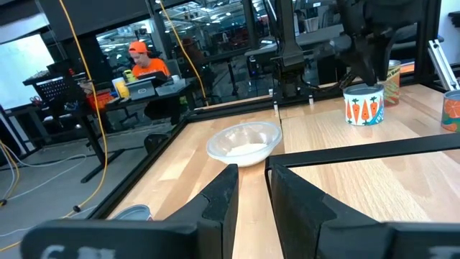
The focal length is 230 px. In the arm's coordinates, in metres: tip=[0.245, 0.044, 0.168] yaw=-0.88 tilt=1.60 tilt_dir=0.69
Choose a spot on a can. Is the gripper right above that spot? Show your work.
Can: pixel (363, 96)
Going straight down, the gripper lands: below the image
Offset right in the image ≈ 0.199 m
Offset up in the image ≈ 0.288 m
Image right, in the arm's axes = (cos(yaw), sin(yaw)) = (cos(-0.88), sin(-0.88)) = (0.637, -0.771)
Image up, in the arm's axes = (-sin(yaw), cos(yaw)) = (0.771, 0.637)
Move = offset right · image right + offset up · image up = 0.199 · (0.637, -0.771) + 0.288 · (0.771, 0.637) = (0.349, 0.030) m
Target = tip + move = (0.245, 0.044) + (0.349, 0.030) = (0.594, 0.074) m
Length of the move = √(0.349² + 0.030²) = 0.350 m
Lined up (within 0.02 m)? 0.350 ≥ 0.02, so no
